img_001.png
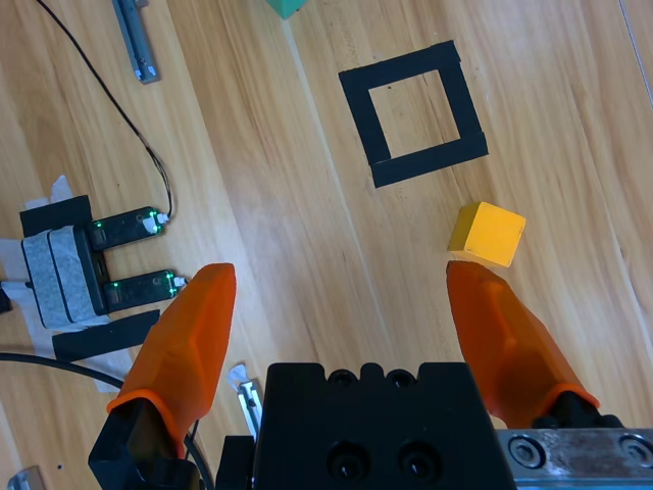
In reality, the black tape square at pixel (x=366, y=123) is 10.2 cm wide.
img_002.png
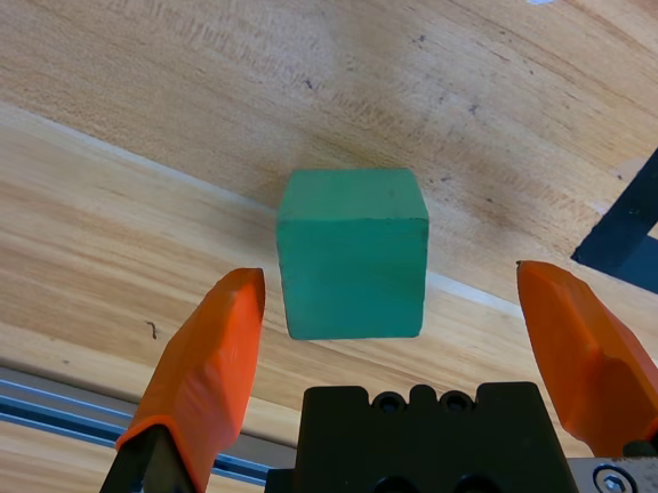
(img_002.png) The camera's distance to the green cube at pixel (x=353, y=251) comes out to 12.1 cm.
